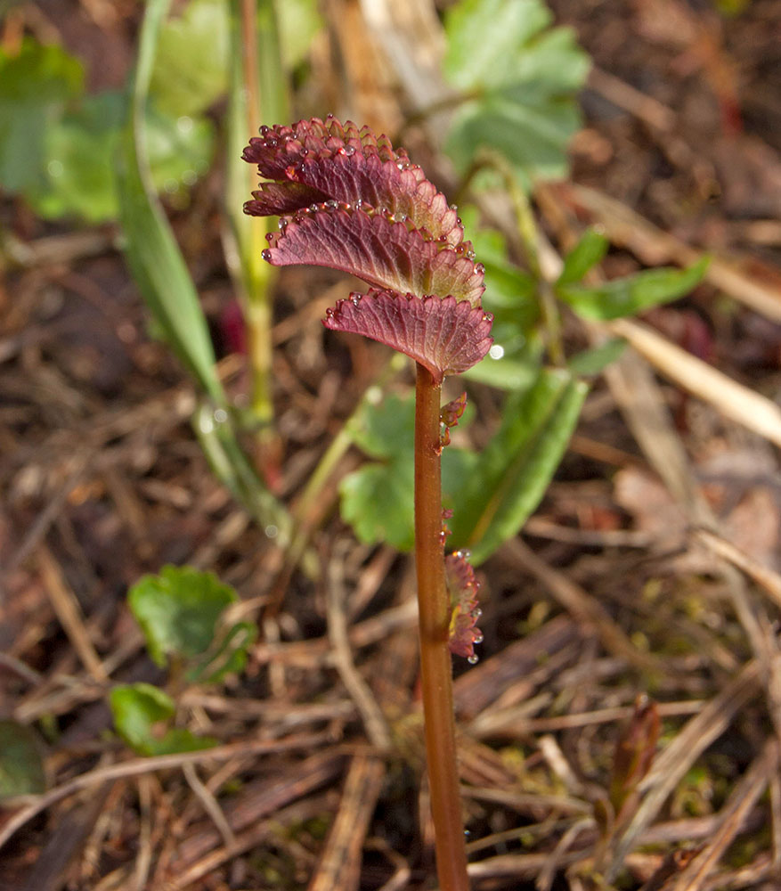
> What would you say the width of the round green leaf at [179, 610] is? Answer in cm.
1.3 cm
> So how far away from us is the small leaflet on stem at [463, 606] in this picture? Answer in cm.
13.8 cm
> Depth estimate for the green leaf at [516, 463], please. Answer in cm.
17.7 cm
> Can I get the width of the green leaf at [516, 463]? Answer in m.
0.009 m
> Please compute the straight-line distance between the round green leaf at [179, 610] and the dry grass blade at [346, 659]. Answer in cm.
2.7 cm
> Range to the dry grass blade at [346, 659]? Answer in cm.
19.2 cm
